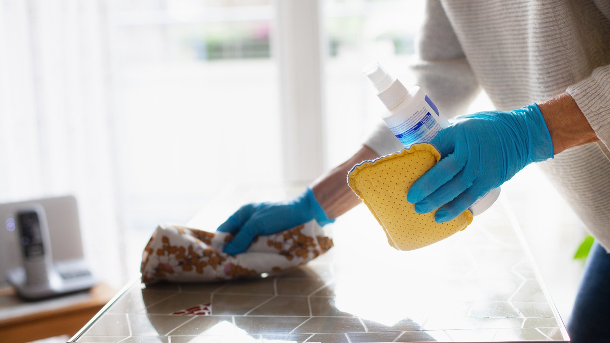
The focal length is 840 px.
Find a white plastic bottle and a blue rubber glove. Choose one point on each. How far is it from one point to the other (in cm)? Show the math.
White plastic bottle: at (413, 118), depth ≈ 93.7 cm
Blue rubber glove: at (480, 159), depth ≈ 95.8 cm
Gap in the image plane ≈ 9.1 cm
Depth gap = 95.8 - 93.7 = 2.1 cm
Distance = sqrt(gap in the image plane^2 + depth gap^2) = sqrt(9.1^2 + 2.1^2) = 9.3 cm
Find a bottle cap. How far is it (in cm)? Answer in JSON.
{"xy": [385, 85], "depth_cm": 94.0}
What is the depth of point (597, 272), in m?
1.290
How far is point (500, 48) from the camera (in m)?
1.197
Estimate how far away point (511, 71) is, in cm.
119.0
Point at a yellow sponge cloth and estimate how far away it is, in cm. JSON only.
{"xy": [393, 196], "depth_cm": 93.7}
